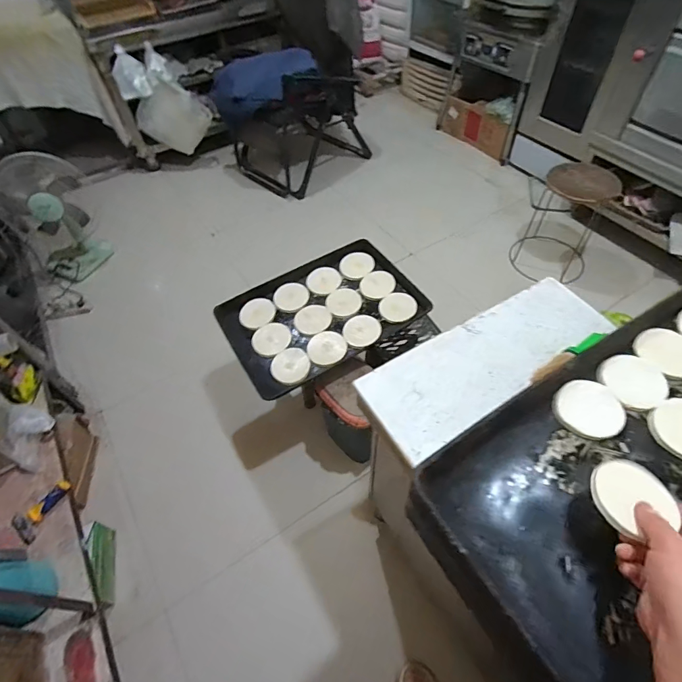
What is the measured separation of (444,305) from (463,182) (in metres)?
1.045

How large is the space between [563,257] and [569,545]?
5.516 ft

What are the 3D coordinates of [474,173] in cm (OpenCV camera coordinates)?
(78.2, -98.3, 238.8)

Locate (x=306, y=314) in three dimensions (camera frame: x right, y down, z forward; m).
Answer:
(-0.111, -0.086, 1.313)

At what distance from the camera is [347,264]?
4.643 feet

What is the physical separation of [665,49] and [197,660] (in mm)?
2405

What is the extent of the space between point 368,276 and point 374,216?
1.053m

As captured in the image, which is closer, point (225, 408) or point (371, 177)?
point (225, 408)

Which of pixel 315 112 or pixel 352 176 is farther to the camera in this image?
pixel 352 176

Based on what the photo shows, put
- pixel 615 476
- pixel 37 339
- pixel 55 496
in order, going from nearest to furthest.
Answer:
pixel 615 476 → pixel 55 496 → pixel 37 339

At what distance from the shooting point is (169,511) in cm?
142.9

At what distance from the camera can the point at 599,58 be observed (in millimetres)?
1683

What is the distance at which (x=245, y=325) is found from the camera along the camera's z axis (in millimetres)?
1291

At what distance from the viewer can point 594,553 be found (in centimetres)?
46.0

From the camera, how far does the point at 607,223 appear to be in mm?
1769

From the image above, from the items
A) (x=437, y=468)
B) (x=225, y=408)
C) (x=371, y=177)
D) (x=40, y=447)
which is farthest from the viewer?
(x=371, y=177)

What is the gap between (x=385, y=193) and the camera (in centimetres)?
240.6

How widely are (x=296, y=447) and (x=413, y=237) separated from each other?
129.3 centimetres

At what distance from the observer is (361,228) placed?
7.503ft

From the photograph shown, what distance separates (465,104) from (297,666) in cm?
276.6

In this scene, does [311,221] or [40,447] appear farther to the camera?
[311,221]

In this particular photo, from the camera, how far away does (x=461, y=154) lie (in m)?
2.501

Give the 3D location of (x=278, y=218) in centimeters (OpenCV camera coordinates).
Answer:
(-37.0, -72.7, 242.3)
